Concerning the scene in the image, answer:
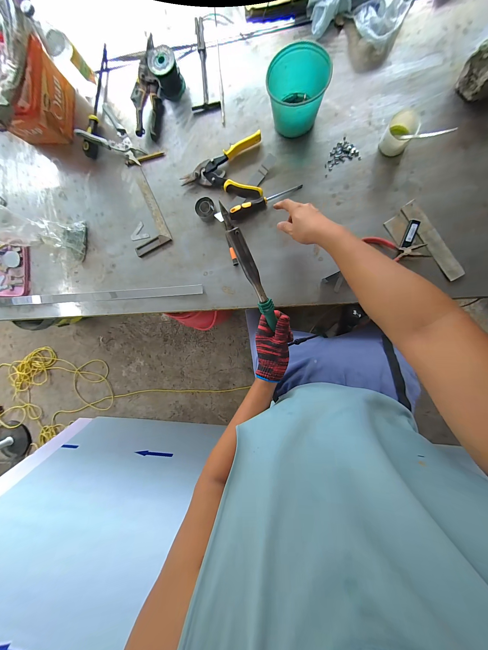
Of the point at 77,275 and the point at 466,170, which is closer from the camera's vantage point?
the point at 466,170

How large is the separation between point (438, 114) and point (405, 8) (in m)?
0.247

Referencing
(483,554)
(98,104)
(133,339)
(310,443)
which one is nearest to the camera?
(483,554)

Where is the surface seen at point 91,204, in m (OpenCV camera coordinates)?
(-0.464, -0.365, 0.669)

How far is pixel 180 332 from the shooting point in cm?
143.7

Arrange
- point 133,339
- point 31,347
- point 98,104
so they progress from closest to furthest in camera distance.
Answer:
point 98,104 → point 133,339 → point 31,347

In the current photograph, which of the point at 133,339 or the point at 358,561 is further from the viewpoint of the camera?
the point at 133,339

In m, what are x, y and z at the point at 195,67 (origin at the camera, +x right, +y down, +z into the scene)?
(-0.133, -0.703, 0.601)

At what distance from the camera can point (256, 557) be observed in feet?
0.644

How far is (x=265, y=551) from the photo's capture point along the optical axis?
7.81 inches

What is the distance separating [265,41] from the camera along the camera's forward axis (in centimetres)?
57.2

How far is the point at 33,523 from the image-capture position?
0.889 m

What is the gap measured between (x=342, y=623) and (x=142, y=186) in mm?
860

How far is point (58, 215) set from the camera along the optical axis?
68.1cm

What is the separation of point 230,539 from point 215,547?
0.017m

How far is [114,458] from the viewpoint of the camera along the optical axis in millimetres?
1182

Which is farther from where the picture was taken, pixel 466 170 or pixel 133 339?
pixel 133 339

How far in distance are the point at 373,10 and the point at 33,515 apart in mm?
1955

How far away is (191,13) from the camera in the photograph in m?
0.589

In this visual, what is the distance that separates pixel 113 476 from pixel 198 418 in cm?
52.8

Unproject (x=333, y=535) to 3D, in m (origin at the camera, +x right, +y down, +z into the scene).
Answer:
(0.078, 0.185, 0.193)

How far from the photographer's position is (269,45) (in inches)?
22.59

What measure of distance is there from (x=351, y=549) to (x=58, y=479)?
4.614 ft
